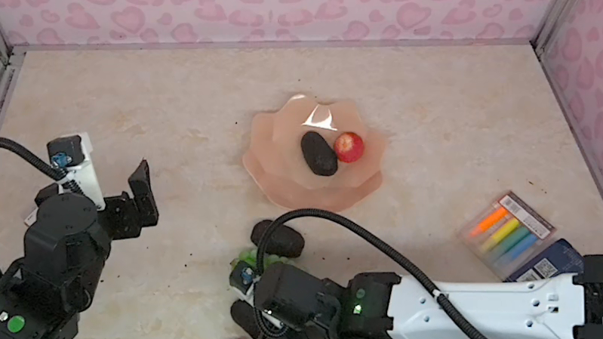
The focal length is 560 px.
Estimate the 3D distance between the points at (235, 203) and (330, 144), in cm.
20.1
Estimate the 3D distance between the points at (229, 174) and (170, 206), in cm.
12.0
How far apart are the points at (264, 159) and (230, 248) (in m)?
0.171
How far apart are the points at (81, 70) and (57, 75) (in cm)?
4.9
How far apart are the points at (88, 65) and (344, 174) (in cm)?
59.4
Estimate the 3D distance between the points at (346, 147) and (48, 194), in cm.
51.9
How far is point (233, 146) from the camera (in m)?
1.073
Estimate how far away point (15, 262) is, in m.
0.554
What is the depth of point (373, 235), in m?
0.622
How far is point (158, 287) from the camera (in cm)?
89.4
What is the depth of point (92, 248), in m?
0.561
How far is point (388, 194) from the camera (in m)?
1.009
